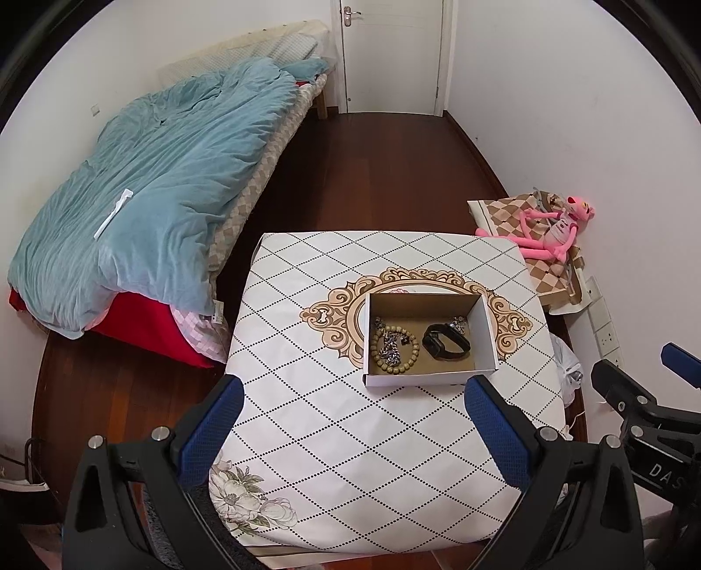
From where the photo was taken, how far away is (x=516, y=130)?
3.144 ft

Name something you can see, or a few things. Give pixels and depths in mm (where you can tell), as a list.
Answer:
- patterned table [333,430]: 345 mm
- wooden bead bracelet [397,367]
- blue duvet [154,189]: 414 mm
- black wristband [445,342]: 406 mm
- open cardboard box [486,327]: 347 mm

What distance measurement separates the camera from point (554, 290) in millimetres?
695

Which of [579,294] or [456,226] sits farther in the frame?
[456,226]

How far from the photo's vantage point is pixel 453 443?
1.066 ft

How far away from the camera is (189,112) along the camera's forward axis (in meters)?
1.03

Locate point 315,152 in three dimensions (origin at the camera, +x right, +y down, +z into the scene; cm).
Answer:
(-24.7, -96.6, 159.2)

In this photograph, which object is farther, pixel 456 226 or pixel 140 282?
pixel 456 226

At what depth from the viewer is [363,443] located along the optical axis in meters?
0.33

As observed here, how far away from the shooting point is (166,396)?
2.574 ft

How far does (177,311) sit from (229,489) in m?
0.36

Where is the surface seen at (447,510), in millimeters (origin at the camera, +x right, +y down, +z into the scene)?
(133, 295, 270)

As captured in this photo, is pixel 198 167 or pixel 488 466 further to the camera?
pixel 198 167

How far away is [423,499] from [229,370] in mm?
356

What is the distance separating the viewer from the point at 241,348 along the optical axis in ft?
1.36

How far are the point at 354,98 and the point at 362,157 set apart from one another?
90.2cm

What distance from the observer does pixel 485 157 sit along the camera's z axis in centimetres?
137.9

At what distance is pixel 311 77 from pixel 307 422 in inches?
72.07
